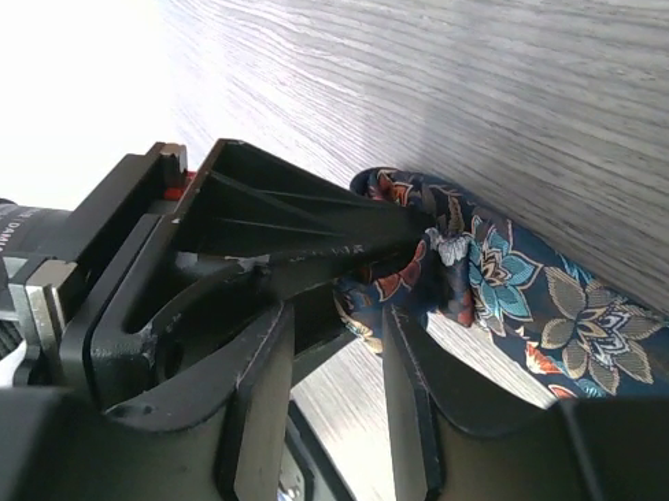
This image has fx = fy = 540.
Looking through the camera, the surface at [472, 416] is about 7.2 cm away.
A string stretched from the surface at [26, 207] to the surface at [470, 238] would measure 13.3 cm.
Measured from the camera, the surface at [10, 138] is 56.8 cm away.
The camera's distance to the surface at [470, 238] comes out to 17.1 cm.
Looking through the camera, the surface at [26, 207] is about 15.4 cm away.
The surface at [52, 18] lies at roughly 52.6 cm from the camera.
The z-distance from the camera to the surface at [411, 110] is 19.5 cm.
